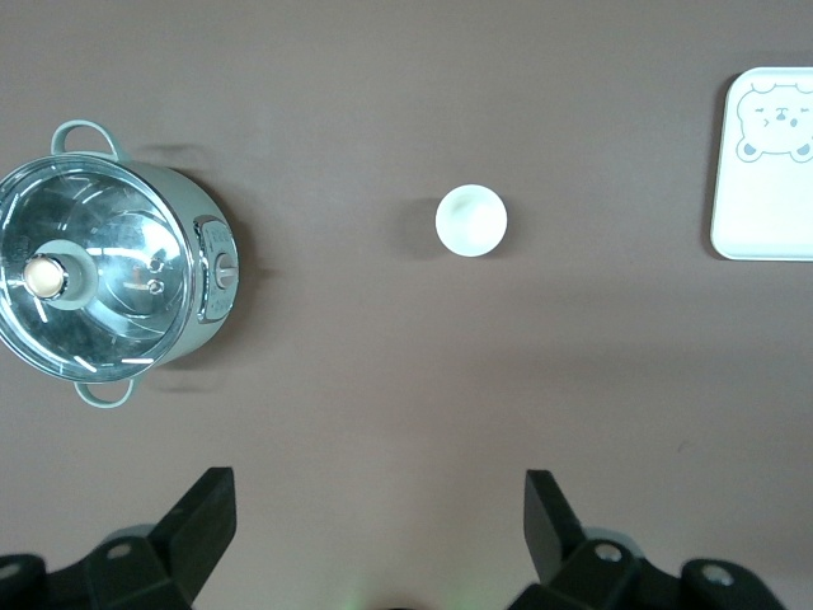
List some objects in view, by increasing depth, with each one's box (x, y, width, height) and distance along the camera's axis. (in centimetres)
1. white rectangular tray: [711, 67, 102, 194]; 58.5 cm
2. electric cooking pot: [0, 121, 238, 287]; 58.9 cm

